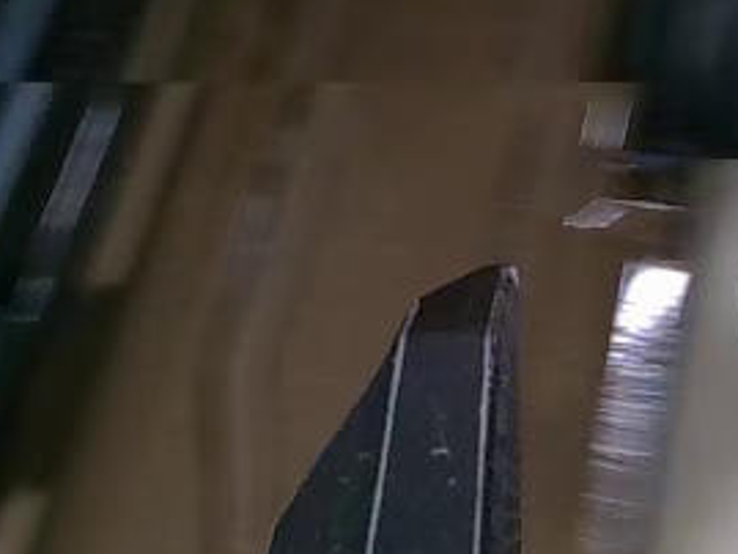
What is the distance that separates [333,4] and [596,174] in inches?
2.02

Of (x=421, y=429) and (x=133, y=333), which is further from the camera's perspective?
(x=133, y=333)

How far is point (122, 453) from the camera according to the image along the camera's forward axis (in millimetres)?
151

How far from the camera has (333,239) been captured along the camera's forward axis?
15.3 centimetres

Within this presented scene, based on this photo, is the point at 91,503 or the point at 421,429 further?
the point at 91,503

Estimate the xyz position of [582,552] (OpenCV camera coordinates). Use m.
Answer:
(0.024, 0.031, 0.123)

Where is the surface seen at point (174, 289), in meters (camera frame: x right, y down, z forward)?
(-0.027, 0.002, 0.158)

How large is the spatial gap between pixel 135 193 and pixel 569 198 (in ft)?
0.213

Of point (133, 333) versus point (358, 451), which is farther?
point (133, 333)

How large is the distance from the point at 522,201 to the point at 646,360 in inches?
1.10

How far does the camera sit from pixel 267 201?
0.158m

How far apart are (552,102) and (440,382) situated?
3.25 inches

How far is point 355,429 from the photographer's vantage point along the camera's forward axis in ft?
0.238

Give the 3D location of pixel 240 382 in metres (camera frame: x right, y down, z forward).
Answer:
(-0.017, 0.014, 0.150)

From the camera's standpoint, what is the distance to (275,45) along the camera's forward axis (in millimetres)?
167

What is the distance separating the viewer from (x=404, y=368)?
0.253 feet

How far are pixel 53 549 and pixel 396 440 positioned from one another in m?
0.092

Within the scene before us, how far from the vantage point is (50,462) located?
0.503 feet

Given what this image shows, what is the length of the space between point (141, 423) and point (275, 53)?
59 mm

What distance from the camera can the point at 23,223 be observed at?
0.160 metres

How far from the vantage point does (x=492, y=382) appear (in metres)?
0.075
